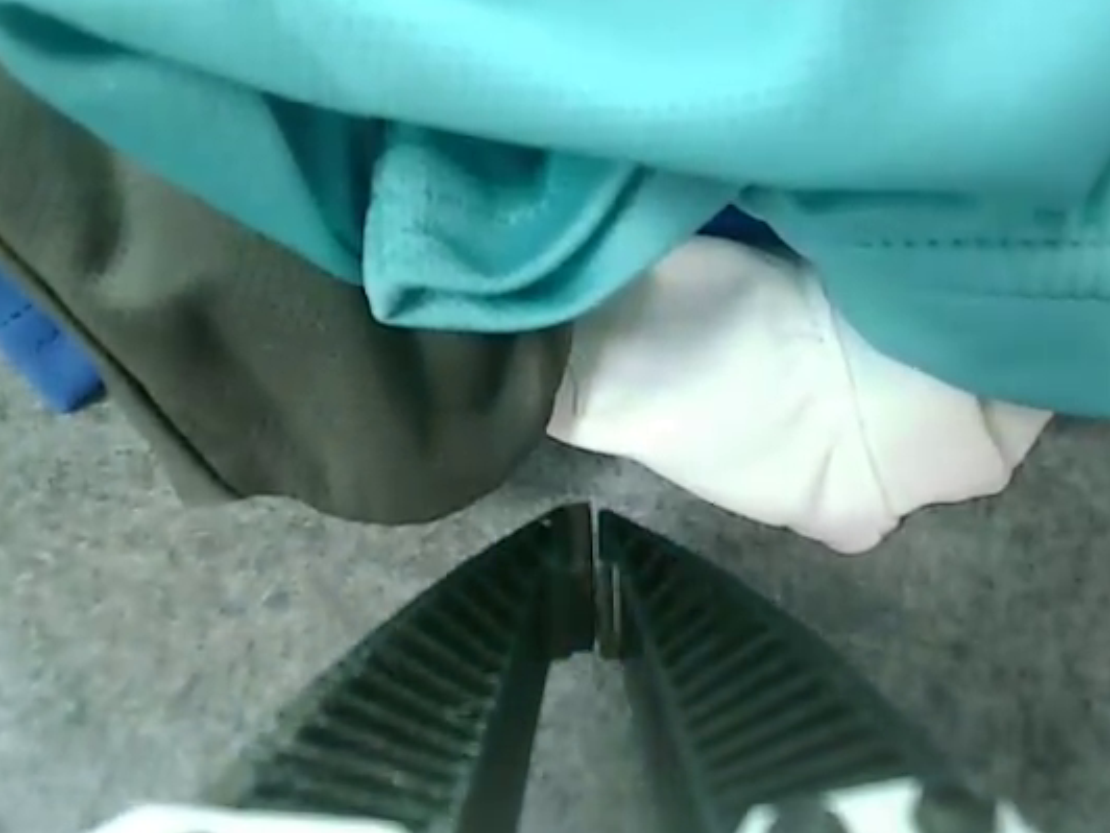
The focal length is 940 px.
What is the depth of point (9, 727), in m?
0.147
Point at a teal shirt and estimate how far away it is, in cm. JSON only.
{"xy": [708, 59], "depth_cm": 8.1}
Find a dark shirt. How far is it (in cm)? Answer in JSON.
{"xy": [293, 389], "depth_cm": 11.6}
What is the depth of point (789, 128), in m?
0.082
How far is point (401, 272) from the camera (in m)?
0.104
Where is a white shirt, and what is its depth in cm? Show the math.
Location: (785, 420)
Opposite edges: (751, 517), (836, 315)
Span in pixels = √((836 - 751)² + (517 - 315)²) = 219 px
Real span ≈ 3.5 cm
Depth = focal length · real span / span in pixels = 940 · 3.5 / 219 = 15.0 cm
